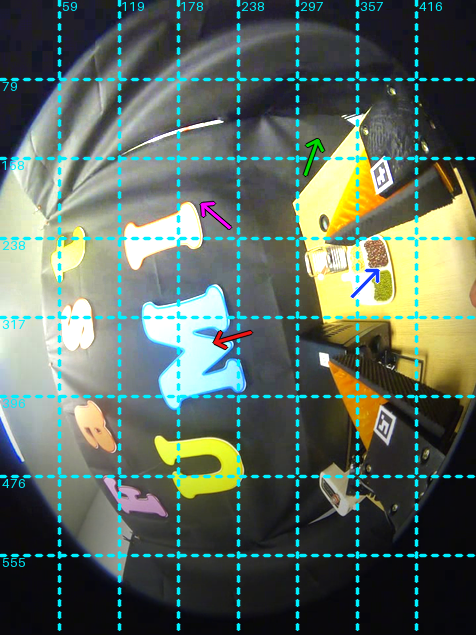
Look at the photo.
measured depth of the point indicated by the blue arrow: 37.7 centimeters.
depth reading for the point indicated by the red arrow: 63.2 centimeters.
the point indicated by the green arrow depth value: 53.2 centimeters.
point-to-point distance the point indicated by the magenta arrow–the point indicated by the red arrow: 44.9 centimeters.
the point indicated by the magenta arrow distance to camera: 61.7 centimeters.
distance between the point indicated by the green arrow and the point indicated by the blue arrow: 57.6 centimeters.
